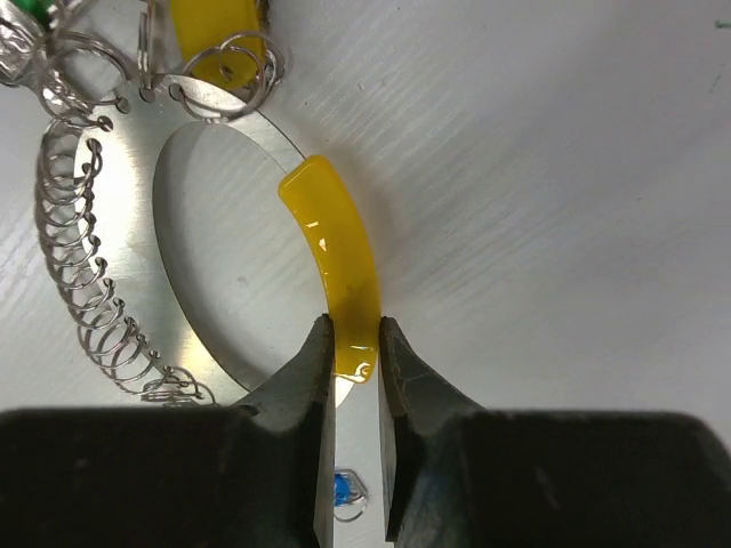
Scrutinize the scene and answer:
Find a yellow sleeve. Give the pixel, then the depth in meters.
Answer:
[337,244], 0.132 meters

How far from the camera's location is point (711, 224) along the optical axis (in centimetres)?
14.2

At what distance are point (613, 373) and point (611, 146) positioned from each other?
93 mm

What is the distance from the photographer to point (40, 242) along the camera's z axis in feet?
0.49

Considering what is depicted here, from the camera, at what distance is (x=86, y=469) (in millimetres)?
31

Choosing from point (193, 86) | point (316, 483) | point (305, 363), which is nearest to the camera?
point (316, 483)

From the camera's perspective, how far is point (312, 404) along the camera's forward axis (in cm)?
7.8

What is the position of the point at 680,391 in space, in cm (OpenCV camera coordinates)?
(12.8, 4.7, 18.0)

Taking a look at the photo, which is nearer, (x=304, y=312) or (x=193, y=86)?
(x=193, y=86)

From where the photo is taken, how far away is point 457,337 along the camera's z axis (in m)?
0.17

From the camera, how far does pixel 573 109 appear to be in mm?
125

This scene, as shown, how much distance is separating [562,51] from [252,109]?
86 millimetres

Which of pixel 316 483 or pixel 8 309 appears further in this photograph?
pixel 8 309

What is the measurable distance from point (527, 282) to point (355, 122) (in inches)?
3.14

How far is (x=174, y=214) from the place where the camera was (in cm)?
14.4

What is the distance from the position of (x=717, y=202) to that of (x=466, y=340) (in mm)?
92

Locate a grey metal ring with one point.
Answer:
[274,135]

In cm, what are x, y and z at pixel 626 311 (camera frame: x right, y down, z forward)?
(9.5, 1.3, 16.0)

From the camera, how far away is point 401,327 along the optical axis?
166 mm
